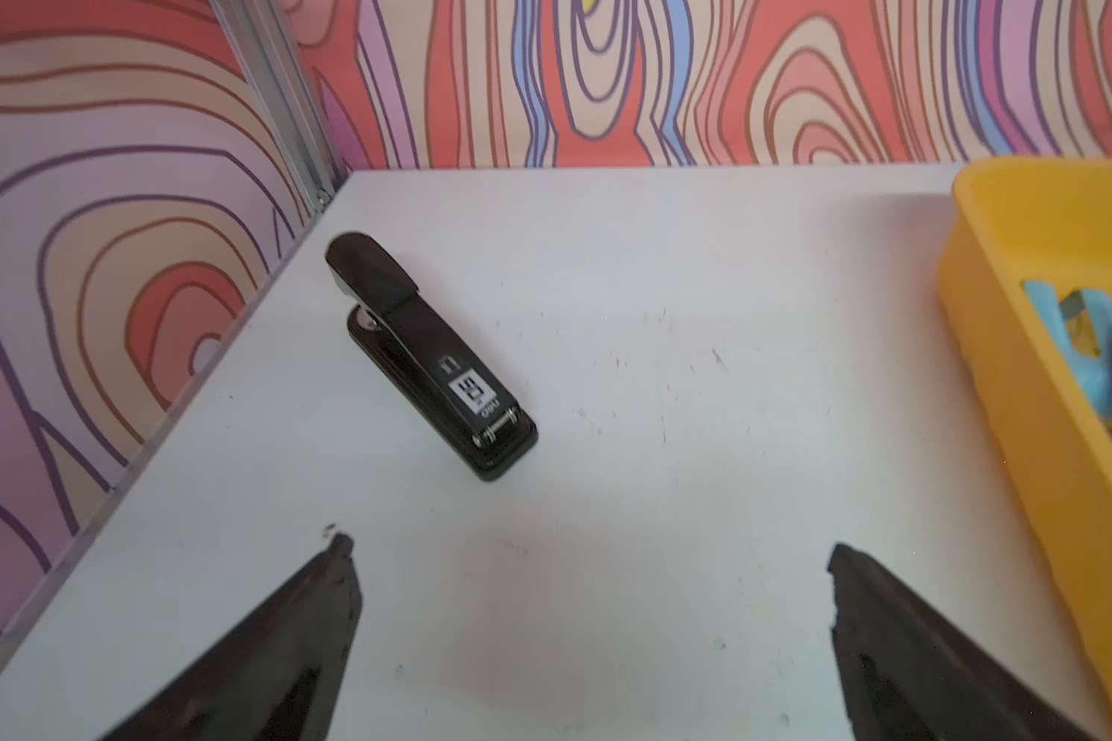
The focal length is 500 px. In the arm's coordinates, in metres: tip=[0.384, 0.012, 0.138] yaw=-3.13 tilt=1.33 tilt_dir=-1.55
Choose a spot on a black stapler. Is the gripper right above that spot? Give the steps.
Black stapler: pixel (430, 358)
Spot straight below the gripper: (601, 736)
Offset right in the image ≈ -0.080 m
Offset up in the image ≈ 0.129 m
Image right, in the arm's axes = (cos(yaw), sin(yaw)) = (cos(-3.13), sin(-3.13)) = (-1.000, -0.012)
Image up, in the arm's axes = (-sin(yaw), cos(yaw)) = (0.012, -1.000)
Move = offset right * image right + offset up * image up = -0.080 * (-1.000, -0.012) + 0.129 * (0.012, -1.000) = (0.082, -0.128) m
Target = tip + move = (0.384, 0.012) + (0.082, -0.128) = (0.466, -0.116) m
Distance to move = sqrt(0.082^2 + (-0.128)^2) = 0.152 m
Lined up (within 0.02 m)? 0.152 >= 0.02, so no
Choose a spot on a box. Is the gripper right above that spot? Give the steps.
Box: pixel (1013, 353)
Spot straight below the gripper: (601, 736)
Offset right in the image ≈ 0.189 m
Offset up in the image ≈ 0.117 m
Image right, in the arm's axes = (cos(yaw), sin(yaw)) = (cos(-3.13), sin(-3.13)) = (-1.000, -0.012)
Image up, in the arm's axes = (-sin(yaw), cos(yaw)) = (0.012, -1.000)
Move = offset right * image right + offset up * image up = 0.189 * (-1.000, -0.012) + 0.117 * (0.012, -1.000) = (-0.188, -0.119) m
Target = tip + move = (0.384, 0.012) + (-0.188, -0.119) = (0.196, -0.107) m
Distance to move = sqrt((-0.188)^2 + (-0.119)^2) = 0.222 m
Lined up (within 0.02 m)? 0.222 >= 0.02, so no
